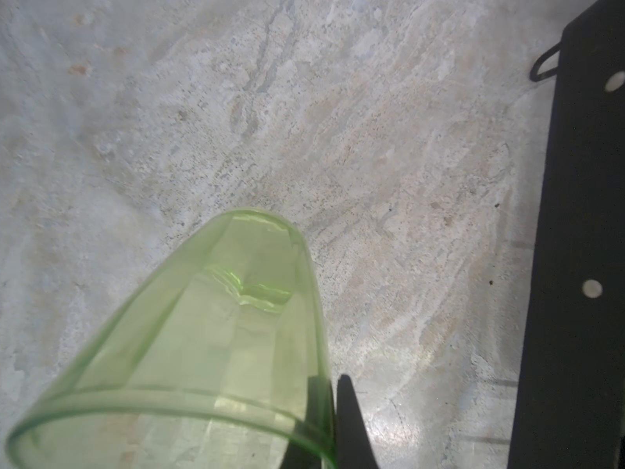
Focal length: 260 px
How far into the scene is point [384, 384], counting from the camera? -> Depth: 172 millimetres.
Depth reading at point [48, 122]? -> I'd estimate 167 millimetres.
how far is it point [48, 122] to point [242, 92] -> roughly 115 millimetres
